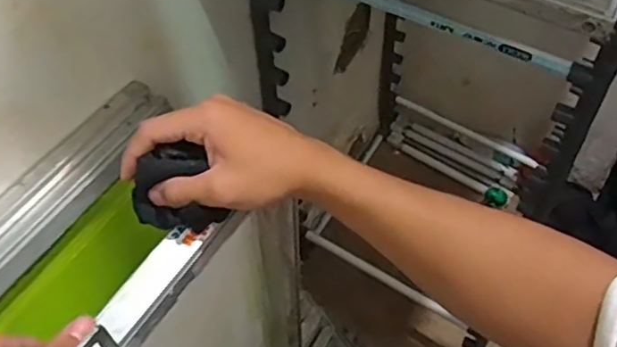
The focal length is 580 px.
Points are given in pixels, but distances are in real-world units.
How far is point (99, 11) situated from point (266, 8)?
0.968 feet

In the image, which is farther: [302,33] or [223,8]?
[302,33]

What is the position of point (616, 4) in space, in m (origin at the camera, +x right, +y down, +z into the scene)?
(0.280, -0.153, 0.490)

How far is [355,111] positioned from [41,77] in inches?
43.37

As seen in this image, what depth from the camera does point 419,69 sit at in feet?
5.392

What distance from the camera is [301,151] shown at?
423 millimetres

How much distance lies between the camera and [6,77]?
62.7 centimetres

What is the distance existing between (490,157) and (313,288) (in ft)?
2.194

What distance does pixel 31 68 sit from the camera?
2.128 ft

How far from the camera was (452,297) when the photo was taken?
393 millimetres

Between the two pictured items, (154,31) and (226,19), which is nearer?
(154,31)

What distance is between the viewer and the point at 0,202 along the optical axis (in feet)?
2.240

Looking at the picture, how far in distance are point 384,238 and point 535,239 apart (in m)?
0.102

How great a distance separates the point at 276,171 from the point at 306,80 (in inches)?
33.33

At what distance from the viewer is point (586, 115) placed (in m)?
0.738

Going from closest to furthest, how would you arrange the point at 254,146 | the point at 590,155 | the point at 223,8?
the point at 254,146 < the point at 223,8 < the point at 590,155

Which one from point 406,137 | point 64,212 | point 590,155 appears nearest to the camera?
point 64,212

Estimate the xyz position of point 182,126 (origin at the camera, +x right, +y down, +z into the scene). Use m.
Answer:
(-0.086, -0.034, 0.417)

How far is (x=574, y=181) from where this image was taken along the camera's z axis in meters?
1.662

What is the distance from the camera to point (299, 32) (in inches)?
45.92

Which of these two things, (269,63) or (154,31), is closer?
(154,31)

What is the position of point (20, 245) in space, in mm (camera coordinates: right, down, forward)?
(-318, 78, 703)

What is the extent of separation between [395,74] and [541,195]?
22.24 inches
